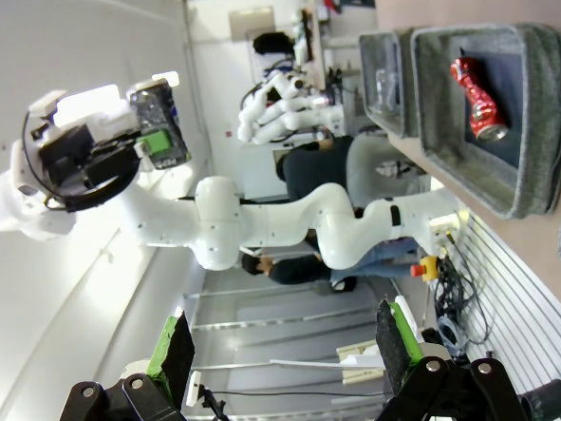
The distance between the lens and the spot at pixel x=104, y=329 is 220.9 cm.
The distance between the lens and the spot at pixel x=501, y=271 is 66.8 cm.
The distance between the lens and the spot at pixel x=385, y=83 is 79.0 cm.
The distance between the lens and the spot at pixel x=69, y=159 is 39.2 cm.
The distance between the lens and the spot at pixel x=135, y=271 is 283.3 cm.
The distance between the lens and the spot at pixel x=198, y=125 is 528.9 cm.
